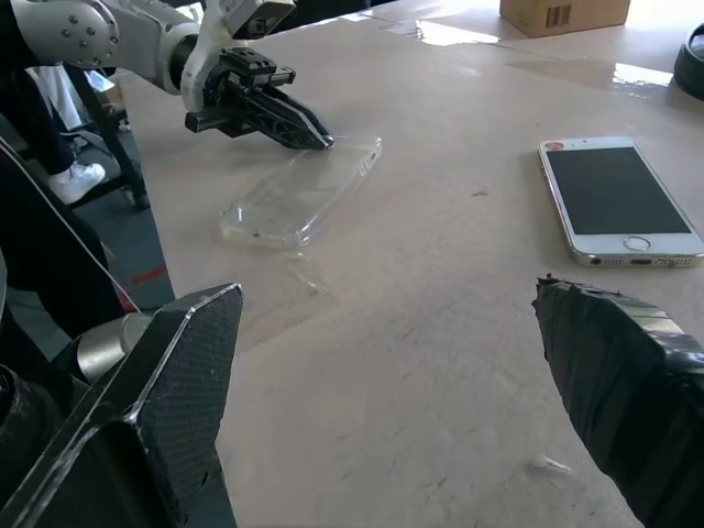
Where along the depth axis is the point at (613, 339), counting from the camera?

about 2.9 inches

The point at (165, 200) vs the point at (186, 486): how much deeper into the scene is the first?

about 9.9 inches

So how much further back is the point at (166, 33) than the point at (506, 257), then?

about 4.8 inches

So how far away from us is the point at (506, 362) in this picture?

about 6.7 inches

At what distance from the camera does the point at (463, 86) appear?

about 15.7 inches

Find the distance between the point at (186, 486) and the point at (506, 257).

about 7.4 inches

